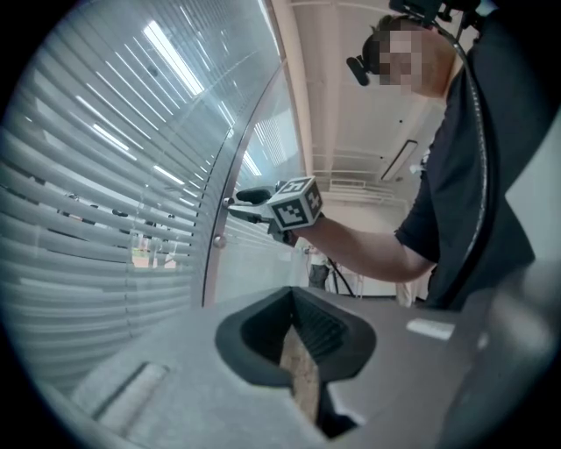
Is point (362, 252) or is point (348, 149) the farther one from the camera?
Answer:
Point (348, 149).
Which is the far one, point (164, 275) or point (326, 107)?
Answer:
Point (326, 107).
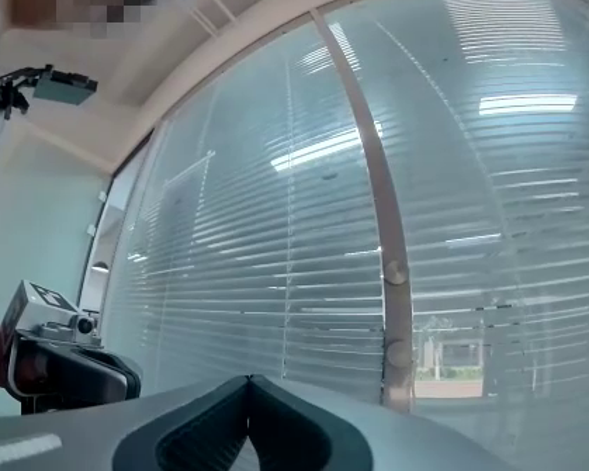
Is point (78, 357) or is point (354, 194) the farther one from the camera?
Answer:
Point (354, 194).
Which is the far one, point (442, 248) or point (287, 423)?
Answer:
Point (442, 248).
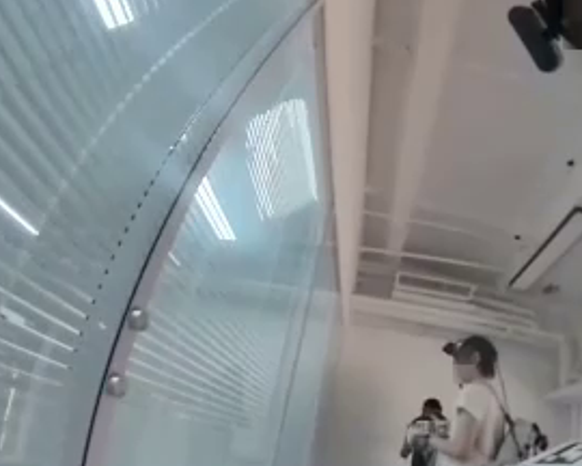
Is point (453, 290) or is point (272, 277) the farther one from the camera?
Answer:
Point (453, 290).
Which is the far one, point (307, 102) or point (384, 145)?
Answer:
Point (384, 145).
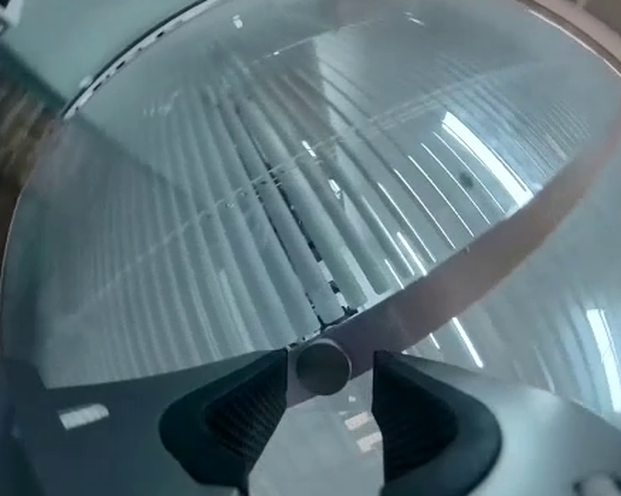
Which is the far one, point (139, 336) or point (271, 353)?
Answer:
Point (139, 336).
